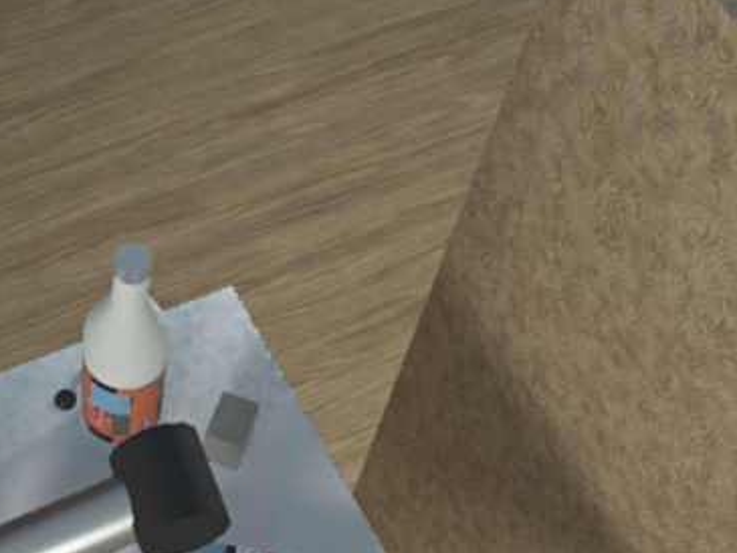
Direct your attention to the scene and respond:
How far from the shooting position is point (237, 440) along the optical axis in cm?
147.2

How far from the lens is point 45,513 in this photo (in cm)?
91.5

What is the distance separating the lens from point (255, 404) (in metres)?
1.496

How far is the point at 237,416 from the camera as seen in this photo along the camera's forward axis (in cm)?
148.6

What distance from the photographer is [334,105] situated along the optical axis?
286.4cm

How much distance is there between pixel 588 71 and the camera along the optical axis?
1.479m

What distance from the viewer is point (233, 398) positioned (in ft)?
4.908

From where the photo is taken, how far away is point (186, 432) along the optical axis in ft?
3.011
